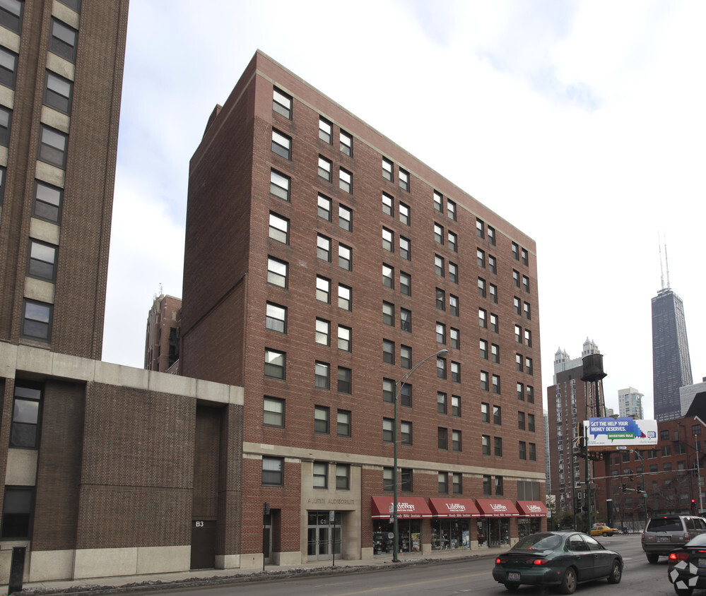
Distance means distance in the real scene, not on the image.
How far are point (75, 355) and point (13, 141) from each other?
9471 mm

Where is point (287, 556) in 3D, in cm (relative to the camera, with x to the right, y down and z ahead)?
(-327, 1301, 3250)

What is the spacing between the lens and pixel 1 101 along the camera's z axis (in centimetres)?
2738

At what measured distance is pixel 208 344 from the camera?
3844 cm

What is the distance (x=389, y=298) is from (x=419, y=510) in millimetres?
13699

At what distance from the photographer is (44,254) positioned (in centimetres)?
2756

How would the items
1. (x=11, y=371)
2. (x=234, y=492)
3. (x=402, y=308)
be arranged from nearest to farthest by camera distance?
1. (x=11, y=371)
2. (x=234, y=492)
3. (x=402, y=308)

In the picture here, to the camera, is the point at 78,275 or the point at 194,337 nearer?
the point at 78,275

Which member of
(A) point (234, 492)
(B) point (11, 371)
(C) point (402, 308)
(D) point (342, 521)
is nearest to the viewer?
(B) point (11, 371)

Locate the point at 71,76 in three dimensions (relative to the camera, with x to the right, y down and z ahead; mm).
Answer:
(-13107, -10324, 30078)

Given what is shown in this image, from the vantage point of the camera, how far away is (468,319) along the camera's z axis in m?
51.1

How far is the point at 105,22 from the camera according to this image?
105ft

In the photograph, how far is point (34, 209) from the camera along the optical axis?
2772 centimetres

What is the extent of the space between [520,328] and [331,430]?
1085 inches

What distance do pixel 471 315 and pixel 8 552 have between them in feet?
119

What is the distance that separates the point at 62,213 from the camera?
28.3 meters

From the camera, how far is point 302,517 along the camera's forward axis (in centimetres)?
3397

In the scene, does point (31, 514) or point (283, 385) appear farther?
point (283, 385)

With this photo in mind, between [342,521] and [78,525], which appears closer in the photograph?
[78,525]

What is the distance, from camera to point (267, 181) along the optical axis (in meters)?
36.8

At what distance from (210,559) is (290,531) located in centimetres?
435

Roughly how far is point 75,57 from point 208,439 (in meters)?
19.3

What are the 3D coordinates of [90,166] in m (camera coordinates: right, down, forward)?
(-12.09, -6.08, 29.77)
